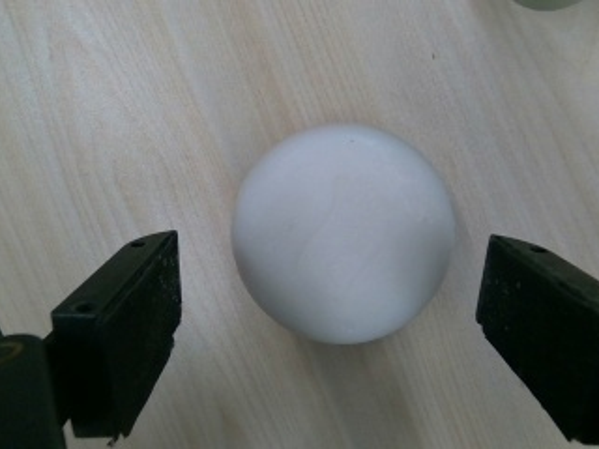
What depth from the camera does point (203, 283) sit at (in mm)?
153

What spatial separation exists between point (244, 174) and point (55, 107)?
73 mm

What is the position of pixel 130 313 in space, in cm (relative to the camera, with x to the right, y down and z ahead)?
(-3.0, 1.6, 7.1)

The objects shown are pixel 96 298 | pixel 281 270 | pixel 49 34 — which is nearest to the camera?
pixel 96 298

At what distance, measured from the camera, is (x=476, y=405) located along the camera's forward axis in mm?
159

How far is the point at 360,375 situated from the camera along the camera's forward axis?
0.516 feet

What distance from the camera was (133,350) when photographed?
2.85 inches

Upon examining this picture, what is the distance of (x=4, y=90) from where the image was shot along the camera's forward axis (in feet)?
0.474

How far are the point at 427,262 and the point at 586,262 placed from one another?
0.259 feet

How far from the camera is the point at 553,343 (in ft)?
0.245

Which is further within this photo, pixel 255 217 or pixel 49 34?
pixel 49 34

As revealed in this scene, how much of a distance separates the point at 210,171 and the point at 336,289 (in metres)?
0.066

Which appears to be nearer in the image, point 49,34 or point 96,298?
point 96,298

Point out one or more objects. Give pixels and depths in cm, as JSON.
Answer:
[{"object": "ball", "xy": [343, 231], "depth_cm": 11.5}]

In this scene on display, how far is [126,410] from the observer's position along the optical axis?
69 millimetres

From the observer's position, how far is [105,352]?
0.208 feet

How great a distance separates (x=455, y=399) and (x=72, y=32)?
0.198 meters

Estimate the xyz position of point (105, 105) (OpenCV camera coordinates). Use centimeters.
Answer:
(-7.0, -4.3, 14.5)
